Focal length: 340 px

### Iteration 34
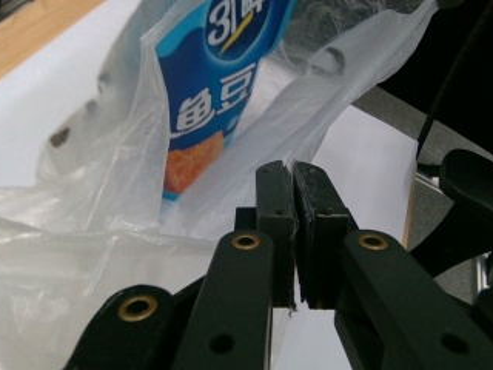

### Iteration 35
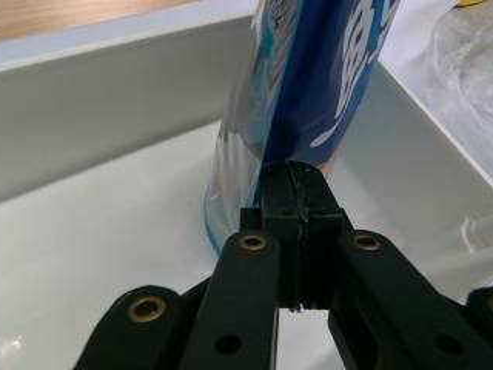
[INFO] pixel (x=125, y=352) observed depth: 0.05 metres
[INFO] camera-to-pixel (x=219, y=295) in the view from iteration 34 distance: 0.06 metres
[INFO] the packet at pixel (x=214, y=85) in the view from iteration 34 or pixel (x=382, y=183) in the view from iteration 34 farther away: pixel (x=382, y=183) in the view from iteration 34
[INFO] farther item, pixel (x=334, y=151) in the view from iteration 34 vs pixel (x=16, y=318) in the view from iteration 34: pixel (x=334, y=151) in the view from iteration 34
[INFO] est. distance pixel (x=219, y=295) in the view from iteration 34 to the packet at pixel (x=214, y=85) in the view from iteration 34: 0.20 metres
